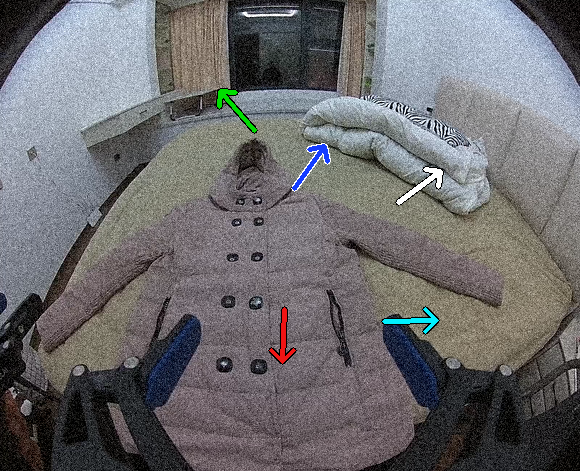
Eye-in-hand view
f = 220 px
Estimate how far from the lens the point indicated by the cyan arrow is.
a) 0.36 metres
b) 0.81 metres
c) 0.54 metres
a
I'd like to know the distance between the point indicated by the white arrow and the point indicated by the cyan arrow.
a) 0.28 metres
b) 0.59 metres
b
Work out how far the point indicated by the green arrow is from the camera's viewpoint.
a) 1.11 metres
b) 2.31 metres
b
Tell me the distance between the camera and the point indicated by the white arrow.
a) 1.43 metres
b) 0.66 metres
b
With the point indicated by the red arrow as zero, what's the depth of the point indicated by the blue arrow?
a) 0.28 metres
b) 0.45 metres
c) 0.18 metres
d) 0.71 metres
d
